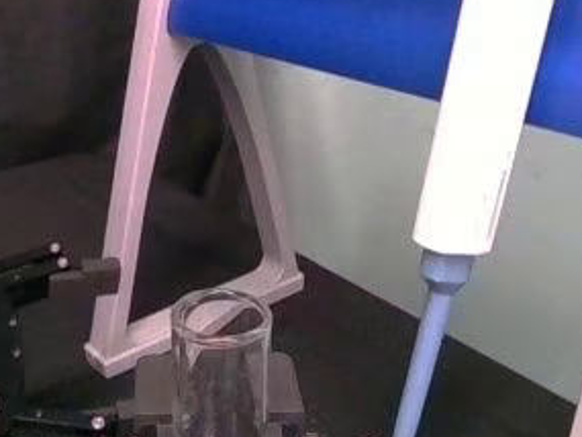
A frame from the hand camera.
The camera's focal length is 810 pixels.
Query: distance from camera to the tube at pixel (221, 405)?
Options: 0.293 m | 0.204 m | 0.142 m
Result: 0.142 m
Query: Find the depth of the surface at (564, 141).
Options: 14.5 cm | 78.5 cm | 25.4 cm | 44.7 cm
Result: 78.5 cm
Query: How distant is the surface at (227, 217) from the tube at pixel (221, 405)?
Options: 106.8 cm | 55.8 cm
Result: 55.8 cm
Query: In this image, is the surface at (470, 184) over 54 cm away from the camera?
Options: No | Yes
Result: No
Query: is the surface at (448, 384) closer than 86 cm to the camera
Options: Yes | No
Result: Yes
